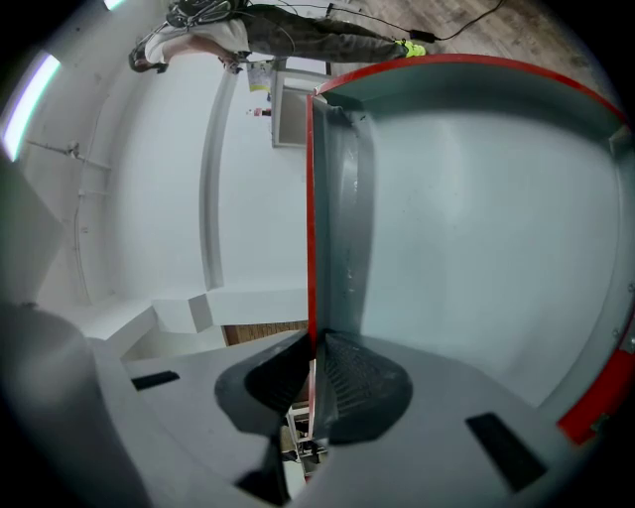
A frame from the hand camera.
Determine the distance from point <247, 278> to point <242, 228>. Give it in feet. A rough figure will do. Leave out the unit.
2
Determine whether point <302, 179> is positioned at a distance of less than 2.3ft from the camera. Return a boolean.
false
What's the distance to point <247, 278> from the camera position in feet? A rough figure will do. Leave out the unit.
5
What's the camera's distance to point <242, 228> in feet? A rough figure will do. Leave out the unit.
5
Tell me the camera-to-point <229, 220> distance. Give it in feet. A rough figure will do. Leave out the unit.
5
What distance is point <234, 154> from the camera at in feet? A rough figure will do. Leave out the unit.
4
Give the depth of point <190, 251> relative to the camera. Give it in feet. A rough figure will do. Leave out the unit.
4
